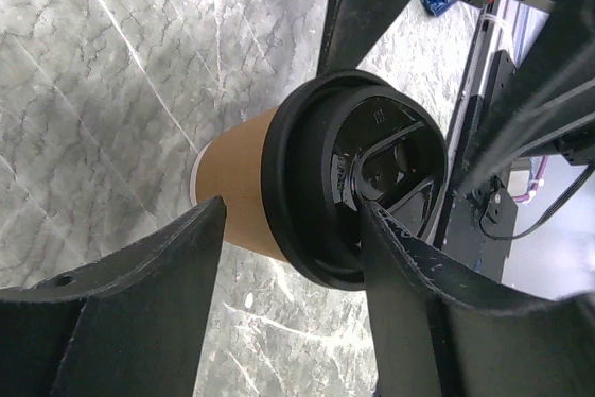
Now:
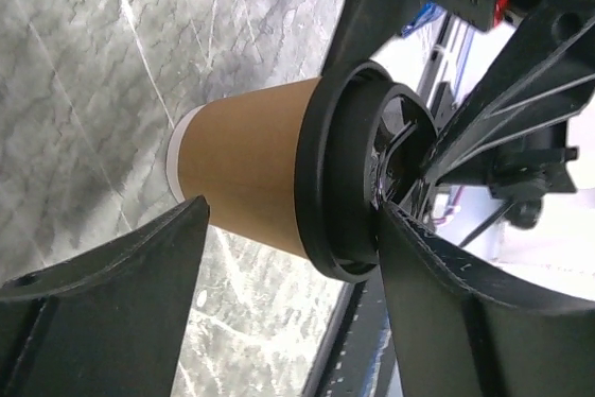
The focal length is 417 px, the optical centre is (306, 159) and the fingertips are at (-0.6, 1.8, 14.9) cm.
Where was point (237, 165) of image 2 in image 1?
[232, 178]
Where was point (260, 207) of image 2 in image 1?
[253, 213]
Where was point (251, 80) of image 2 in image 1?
[267, 92]
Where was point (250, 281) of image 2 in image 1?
[298, 281]
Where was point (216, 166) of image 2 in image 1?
[222, 180]
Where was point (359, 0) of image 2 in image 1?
out of view
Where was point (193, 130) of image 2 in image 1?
[210, 149]
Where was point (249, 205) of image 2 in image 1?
[249, 209]
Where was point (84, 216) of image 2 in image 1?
[124, 237]
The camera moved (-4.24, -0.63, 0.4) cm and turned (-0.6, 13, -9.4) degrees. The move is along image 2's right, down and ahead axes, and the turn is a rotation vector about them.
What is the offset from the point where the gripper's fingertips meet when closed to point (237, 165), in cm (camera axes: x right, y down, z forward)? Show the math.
Match in image 1: (232, 178)
Lens distortion: small
Corrected for the turn = (232, 178) rotated by (0.6, -13, 9.4) degrees = (127, 153)
Disparity in x = 127 − 237 = -110 px
Pixels from centre = 127 − 306 = -179 px
Depth = (focal length × move right − pixels from centre × move ahead) ÷ disparity = (417 × (-4.24) − (-179) × 0.4) ÷ (-110) = (-1768.08 − (-71.6)) ÷ (-110) = -1696.48 ÷ (-110) = 15.4 cm
Right of the camera = (x − centre x) × depth ÷ focal length = (237 − 306) × 15.4 ÷ 417 = -2.5 cm
Down from the camera = (y − centre y) × depth ÷ focal length = (165 − 159) × 15.4 ÷ 417 = 0.2 cm
Offset = (right, down, depth) − fingertips = (-2.5, 0.2, 15.4) − (-0.6, 1.8, 14.9) = (-1.9, -1.6, 0.5) cm
If I closed now, would that point be between the fingertips? no
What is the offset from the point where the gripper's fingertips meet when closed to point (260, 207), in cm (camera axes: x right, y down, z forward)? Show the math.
Match in image 1: (253, 213)
Lens distortion: small
Corrected for the turn = (253, 213) rotated by (0.6, -13, 9.4) degrees = (144, 194)
Disparity in x = 144 − 260 = -116 px
Pixels from centre = 144 − 306 = -162 px
Depth = (focal length × move right − pixels from centre × move ahead) ÷ disparity = (417 × (-4.24) − (-162) × 0.4) ÷ (-116) = (-1768.08 − (-64.8)) ÷ (-116) = -1703.28 ÷ (-116) = 14.7 cm
Right of the camera = (x − centre x) × depth ÷ focal length = (260 − 306) × 14.7 ÷ 417 = -1.6 cm
Down from the camera = (y − centre y) × depth ÷ focal length = (207 − 159) × 14.7 ÷ 417 = 1.7 cm
Offset = (right, down, depth) − fingertips = (-1.6, 1.7, 14.7) − (-0.6, 1.8, 14.9) = (-1.0, -0.1, -0.2) cm
If I closed now, would that point be between the fingertips? yes
